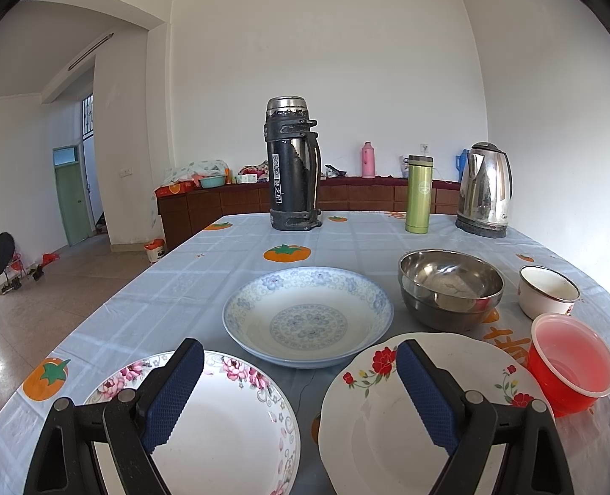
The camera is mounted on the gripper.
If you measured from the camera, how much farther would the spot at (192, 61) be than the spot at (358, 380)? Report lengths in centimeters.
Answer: About 212.6 cm.
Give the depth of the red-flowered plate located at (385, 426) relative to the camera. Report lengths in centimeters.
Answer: About 14.5 cm.
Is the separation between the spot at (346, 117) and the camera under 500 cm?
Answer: Yep.
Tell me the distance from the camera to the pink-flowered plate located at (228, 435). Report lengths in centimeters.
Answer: About 14.3 cm.
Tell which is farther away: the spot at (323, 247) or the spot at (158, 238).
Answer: The spot at (158, 238).
